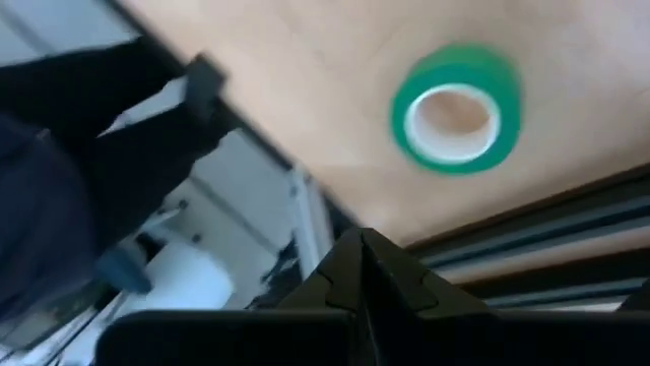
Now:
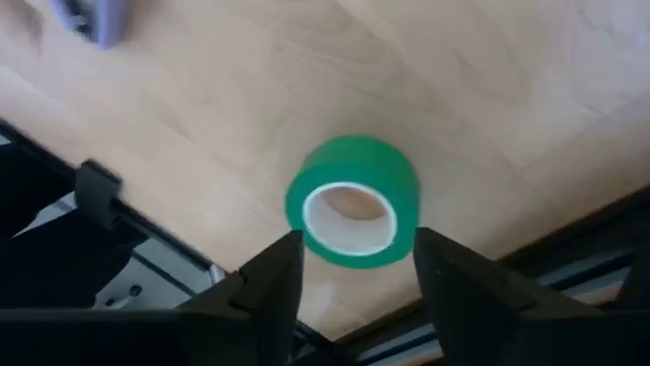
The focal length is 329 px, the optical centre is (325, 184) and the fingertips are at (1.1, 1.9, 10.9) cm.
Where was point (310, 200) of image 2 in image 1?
[414, 104]
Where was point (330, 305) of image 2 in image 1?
[396, 216]
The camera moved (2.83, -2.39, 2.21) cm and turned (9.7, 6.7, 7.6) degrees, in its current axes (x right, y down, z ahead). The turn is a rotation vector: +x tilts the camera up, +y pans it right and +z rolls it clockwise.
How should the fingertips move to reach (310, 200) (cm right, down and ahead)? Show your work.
Match in image 1: (414, 104)
Lens distortion: small
Corrected for the turn = (414, 104) rotated by (-9.7, -6.7, -7.6) degrees = (365, 154)
Parallax in x = 365 − 310 = 55 px
Pixels from centre = 365 − 325 = 40 px
Depth = (focal length × move right − pixels from centre × move ahead) / parallax = (329 × 2.83 − 40 × 2.21) / 55 = (931.07 − 88.4) / 55 = 842.67 / 55 = 15.3 cm
Right of the camera = (x − centre x) × depth / focal length = (310 − 325) × 15.3 / 329 = -0.7 cm
Down from the camera = (y − centre y) × depth / focal length = (200 − 184) × 15.3 / 329 = 0.7 cm
From the fingertips = (right, down, depth) − fingertips = (-0.7, 0.7, 15.3) − (1.1, 1.9, 10.9) = (-1.8, -1.2, 4.4) cm
Between the fingers? no
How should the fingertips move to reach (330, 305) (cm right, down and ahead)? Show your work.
Match in image 1: (396, 216)
Lens distortion: small
Corrected for the turn = (396, 216) rotated by (-9.7, -6.7, -7.6) degrees = (365, 265)
Parallax in y = 265 − 305 = -40 px
Pixels from centre = 265 − 184 = 81 px
Depth = (focal length × move down − pixels from centre × move ahead) / parallax = (329 × (-2.39) − 81 × 2.21) / (-40) = (-786.31 − 179.01) / (-40) = -965.32 / (-40) = 24.1 cm
Right of the camera = (x − centre x) × depth / focal length = (330 − 325) × 24.1 / 329 = 0.4 cm
Down from the camera = (y − centre y) × depth / focal length = (305 − 184) × 24.1 / 329 = 8.9 cm
From the fingertips = (right, down, depth) − fingertips = (0.4, 8.9, 24.1) − (1.1, 1.9, 10.9) = (-0.7, 7.0, 13.2) cm
Between the fingers? no
